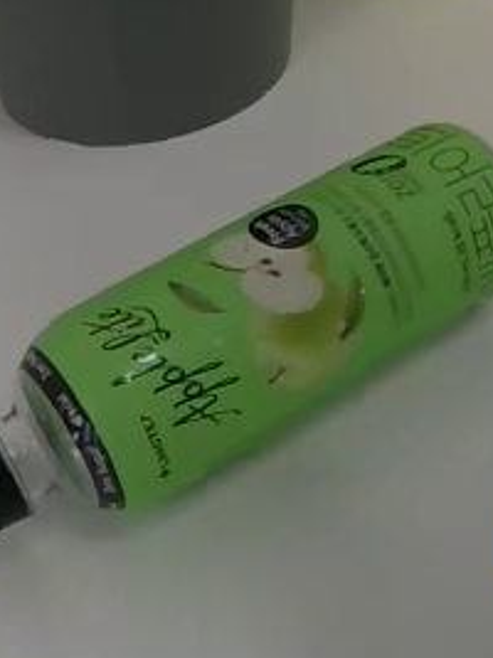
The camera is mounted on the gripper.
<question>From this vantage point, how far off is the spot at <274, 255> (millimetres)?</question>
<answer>About 291 mm</answer>
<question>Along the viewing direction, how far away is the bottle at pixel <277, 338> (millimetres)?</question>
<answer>About 283 mm</answer>
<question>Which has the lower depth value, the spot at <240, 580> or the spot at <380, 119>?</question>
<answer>The spot at <240, 580></answer>
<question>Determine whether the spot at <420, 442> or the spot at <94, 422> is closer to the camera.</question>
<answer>The spot at <94, 422></answer>
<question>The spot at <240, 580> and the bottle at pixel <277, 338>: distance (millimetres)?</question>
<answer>About 70 mm</answer>
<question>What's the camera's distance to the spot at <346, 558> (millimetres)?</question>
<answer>About 285 mm</answer>
